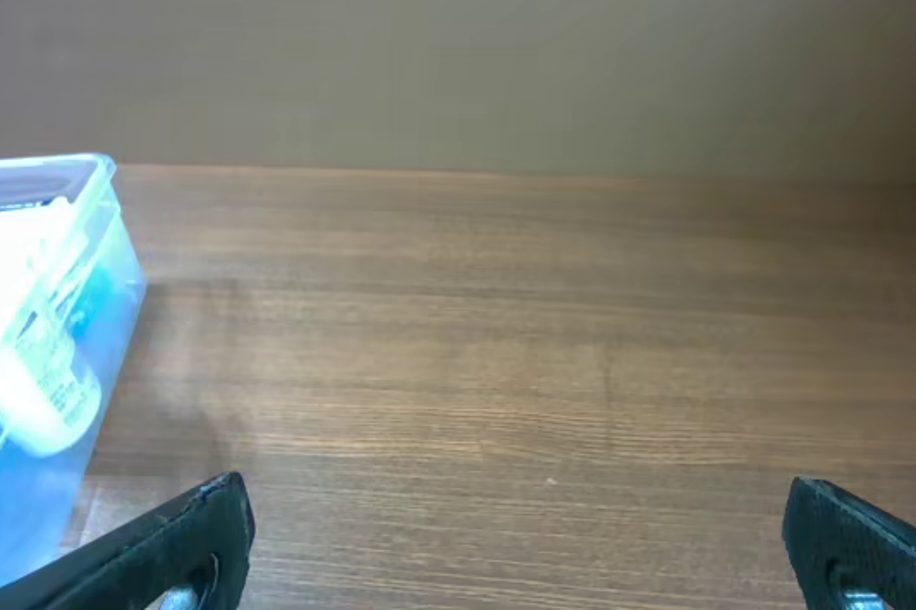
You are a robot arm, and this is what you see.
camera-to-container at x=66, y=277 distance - 0.27m.
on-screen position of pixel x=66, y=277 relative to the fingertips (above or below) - Above.
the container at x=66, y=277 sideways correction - 0.23m to the left.
